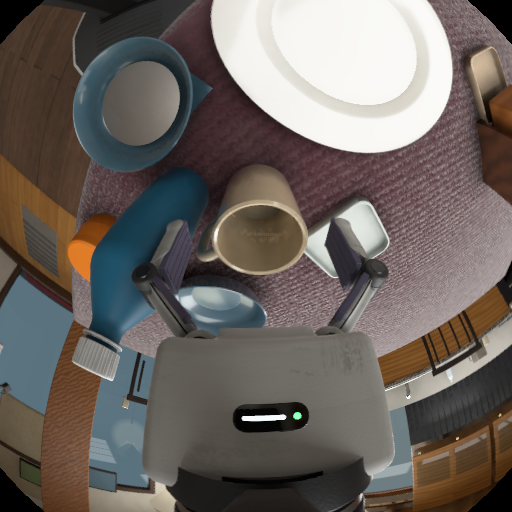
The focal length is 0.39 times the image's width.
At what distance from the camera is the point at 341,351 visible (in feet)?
0.17

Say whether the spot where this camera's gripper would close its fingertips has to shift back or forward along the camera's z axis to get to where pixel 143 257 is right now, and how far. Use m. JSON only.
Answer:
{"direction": "back", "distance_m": 0.028}

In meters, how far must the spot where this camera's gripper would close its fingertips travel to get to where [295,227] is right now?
0.06

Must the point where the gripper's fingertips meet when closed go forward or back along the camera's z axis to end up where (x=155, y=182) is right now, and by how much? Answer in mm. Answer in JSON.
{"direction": "forward", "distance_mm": 27}

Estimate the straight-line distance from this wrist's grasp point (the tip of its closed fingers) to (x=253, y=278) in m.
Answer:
0.20

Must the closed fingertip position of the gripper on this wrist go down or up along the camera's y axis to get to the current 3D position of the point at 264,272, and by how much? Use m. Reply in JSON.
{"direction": "down", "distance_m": 0.032}

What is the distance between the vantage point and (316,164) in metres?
0.20

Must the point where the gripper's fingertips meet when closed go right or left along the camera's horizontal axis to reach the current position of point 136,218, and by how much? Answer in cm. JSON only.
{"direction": "left", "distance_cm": 8.5}

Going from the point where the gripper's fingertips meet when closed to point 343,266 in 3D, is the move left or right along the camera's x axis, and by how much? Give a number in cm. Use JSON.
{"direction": "right", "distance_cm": 5.0}

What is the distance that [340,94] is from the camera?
136 mm

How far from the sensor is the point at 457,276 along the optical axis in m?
0.35

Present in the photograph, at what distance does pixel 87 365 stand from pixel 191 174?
0.613 feet

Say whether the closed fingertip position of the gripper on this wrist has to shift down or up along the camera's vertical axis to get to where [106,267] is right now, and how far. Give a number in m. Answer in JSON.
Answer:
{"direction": "down", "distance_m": 0.024}

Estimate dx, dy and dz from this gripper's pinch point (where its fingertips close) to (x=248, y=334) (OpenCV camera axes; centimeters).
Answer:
(-0.5, 4.2, -7.4)

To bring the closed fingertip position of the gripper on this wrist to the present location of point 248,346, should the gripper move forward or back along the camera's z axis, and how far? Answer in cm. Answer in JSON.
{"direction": "back", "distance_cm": 8.2}

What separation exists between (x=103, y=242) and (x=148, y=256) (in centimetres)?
3.5

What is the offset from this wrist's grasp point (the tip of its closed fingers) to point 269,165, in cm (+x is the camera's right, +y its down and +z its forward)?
(1.2, -7.9, 6.2)

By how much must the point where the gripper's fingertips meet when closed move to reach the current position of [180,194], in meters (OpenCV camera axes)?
(-0.068, -0.036, 0.024)

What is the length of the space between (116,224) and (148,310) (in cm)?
6.4

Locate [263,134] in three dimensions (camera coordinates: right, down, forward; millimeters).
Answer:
(7, -121, 174)
